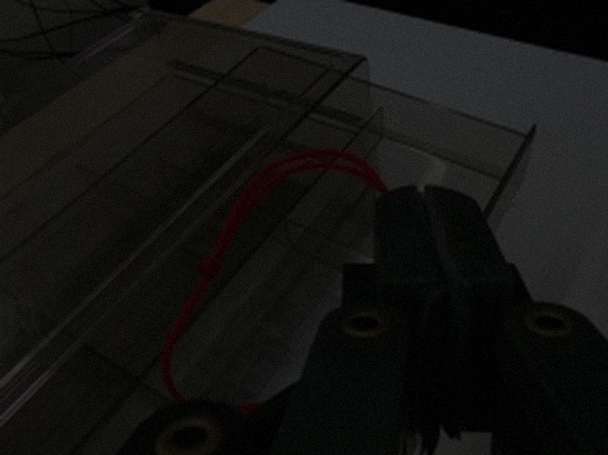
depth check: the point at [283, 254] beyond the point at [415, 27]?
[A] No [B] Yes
[A]
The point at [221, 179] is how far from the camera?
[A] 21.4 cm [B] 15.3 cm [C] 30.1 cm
[A]
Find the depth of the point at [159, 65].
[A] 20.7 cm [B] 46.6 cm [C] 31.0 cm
[C]
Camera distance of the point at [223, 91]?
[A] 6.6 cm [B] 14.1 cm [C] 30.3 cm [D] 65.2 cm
[C]
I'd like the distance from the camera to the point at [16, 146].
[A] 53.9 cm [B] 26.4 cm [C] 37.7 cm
[B]
